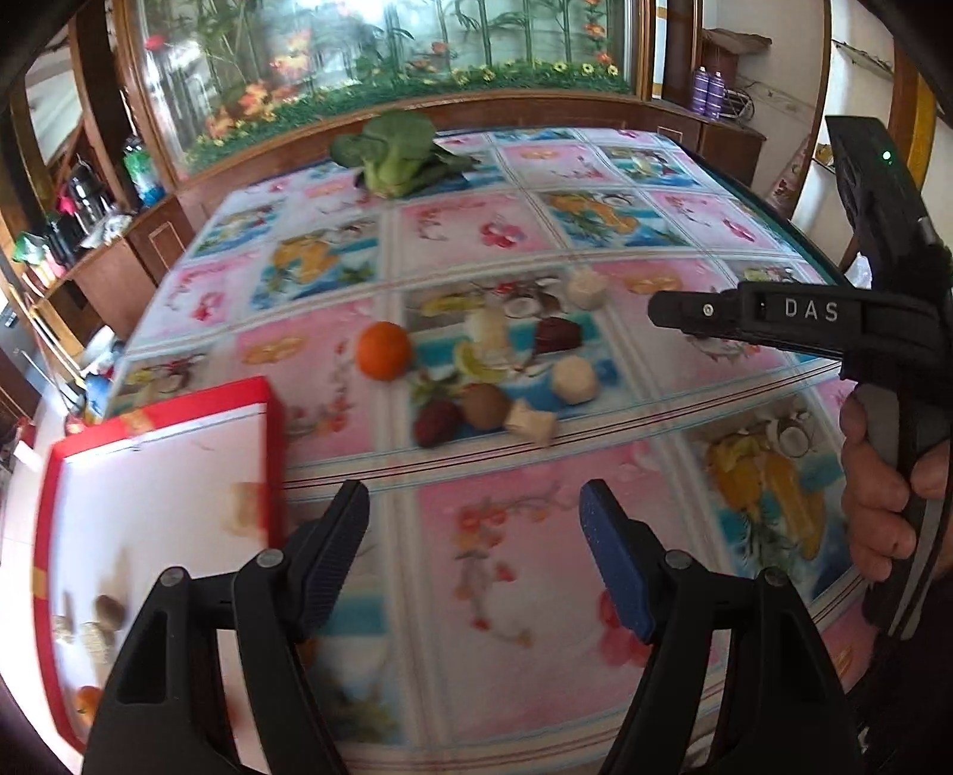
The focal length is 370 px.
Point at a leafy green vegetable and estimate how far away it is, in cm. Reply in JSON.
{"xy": [394, 152], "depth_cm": 32.0}
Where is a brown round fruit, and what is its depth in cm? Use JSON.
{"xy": [486, 406], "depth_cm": 17.4}
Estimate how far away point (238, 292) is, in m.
0.287
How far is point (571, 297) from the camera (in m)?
0.233
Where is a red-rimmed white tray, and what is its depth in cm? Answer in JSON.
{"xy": [271, 430], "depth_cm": 17.4}
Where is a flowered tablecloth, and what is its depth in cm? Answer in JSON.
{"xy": [507, 537], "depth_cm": 15.5}
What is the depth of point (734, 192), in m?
0.374
